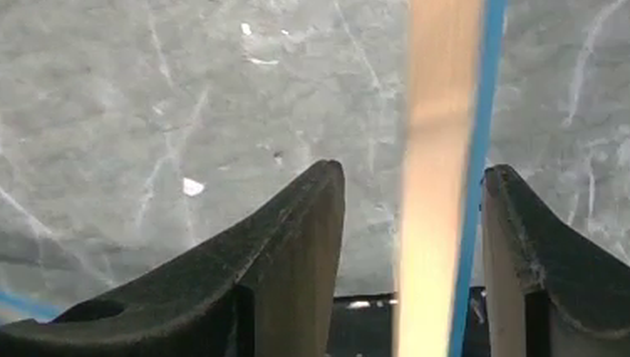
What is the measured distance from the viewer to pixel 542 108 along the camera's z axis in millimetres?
229

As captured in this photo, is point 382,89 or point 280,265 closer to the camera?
point 280,265

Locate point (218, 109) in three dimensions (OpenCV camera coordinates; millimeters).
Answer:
(-34, -25, 270)

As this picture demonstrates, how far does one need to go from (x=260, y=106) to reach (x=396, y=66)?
0.179 ft

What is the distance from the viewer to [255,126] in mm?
271

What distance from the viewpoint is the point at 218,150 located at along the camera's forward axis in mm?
285

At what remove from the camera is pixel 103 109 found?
0.286 m

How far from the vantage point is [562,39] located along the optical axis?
210 millimetres

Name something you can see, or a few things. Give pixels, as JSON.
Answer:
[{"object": "rail", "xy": [411, 175]}]

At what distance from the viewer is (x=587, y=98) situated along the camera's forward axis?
222 mm

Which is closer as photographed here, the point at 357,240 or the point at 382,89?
the point at 382,89

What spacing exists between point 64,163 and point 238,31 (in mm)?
111

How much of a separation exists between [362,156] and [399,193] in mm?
22

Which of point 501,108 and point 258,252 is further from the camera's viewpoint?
point 501,108

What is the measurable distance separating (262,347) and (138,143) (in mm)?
217

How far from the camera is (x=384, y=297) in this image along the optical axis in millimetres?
322

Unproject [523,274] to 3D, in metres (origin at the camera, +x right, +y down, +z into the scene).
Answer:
(0.025, 0.011, 0.085)

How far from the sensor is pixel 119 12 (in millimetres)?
251
